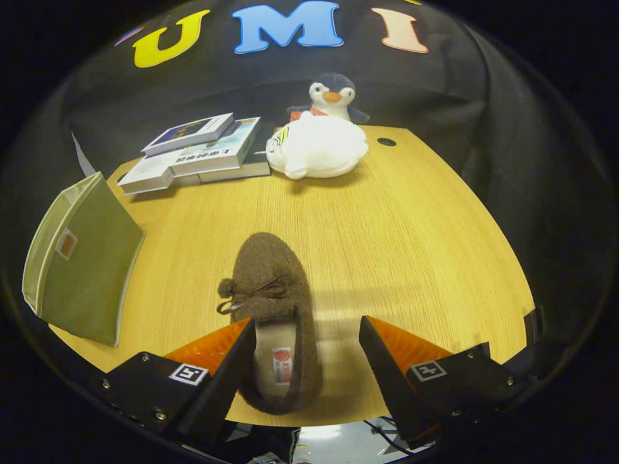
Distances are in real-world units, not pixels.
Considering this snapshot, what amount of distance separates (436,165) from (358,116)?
0.741 ft

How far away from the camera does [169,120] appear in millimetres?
565

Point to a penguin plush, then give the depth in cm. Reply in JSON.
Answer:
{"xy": [333, 95], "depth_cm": 36.1}

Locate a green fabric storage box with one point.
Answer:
(82,261)

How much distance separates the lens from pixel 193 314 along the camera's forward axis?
0.780 feet

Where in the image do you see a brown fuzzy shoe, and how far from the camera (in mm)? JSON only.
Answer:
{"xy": [276, 303], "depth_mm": 181}

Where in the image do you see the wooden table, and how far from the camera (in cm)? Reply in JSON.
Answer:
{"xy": [405, 245], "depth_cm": 28.9}

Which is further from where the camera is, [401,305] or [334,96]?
[334,96]

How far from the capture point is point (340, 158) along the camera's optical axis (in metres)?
0.34

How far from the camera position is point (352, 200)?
35.3 centimetres

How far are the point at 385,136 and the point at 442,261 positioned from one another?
446 mm

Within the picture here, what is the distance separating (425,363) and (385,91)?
76.4cm

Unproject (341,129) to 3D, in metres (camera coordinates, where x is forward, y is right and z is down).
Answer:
(0.337, 0.057, -0.213)

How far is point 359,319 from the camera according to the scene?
0.23m

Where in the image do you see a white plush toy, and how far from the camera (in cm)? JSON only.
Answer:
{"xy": [318, 148], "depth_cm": 33.5}

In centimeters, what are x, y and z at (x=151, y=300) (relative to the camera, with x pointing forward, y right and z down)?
(24.9, -24.9, 12.1)

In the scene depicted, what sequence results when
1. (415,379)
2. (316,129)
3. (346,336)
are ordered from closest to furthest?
1. (415,379)
2. (346,336)
3. (316,129)

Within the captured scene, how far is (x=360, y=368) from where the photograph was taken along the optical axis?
18.6 cm

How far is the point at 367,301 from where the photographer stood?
0.793ft

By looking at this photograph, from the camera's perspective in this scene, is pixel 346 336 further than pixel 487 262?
No

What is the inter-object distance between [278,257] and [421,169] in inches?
15.32

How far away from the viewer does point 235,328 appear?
12.4 cm
